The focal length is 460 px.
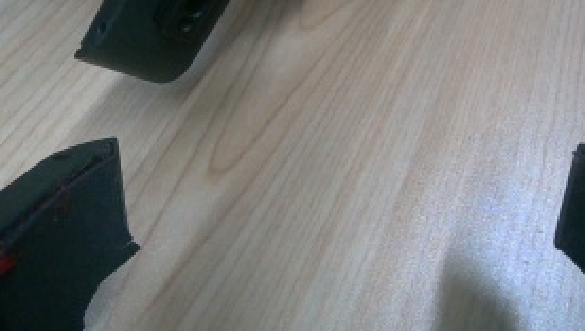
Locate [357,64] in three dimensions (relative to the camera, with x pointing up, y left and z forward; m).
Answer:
(0.032, -0.020, 0.144)

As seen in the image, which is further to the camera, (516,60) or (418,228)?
(516,60)

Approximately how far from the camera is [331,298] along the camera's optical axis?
0.361 feet

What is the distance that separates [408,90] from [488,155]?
0.030m

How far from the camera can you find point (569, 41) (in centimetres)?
15.0

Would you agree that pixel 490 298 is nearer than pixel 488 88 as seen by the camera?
Yes

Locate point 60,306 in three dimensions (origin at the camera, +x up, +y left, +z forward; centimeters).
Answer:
(-2.0, 3.2, 6.5)

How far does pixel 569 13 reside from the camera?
15.6 cm

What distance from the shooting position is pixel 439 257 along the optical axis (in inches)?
4.53

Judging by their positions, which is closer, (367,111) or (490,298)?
(490,298)

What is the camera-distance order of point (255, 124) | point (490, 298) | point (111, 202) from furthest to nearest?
point (255, 124) → point (490, 298) → point (111, 202)

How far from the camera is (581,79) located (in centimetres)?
14.2

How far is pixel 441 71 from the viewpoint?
0.143 m

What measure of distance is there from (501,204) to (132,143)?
0.102 meters

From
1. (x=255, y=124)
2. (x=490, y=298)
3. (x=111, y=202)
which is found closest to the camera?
(x=111, y=202)

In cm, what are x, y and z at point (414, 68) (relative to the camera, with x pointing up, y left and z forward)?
(3.1, -3.8, 14.4)

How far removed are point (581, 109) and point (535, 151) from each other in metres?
0.024

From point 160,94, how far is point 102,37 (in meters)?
0.039

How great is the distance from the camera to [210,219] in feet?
0.390

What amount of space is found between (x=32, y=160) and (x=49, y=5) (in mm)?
62

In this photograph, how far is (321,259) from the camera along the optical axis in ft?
0.375

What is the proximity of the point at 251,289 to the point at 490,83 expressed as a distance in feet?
0.311

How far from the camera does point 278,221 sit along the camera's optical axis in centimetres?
11.9
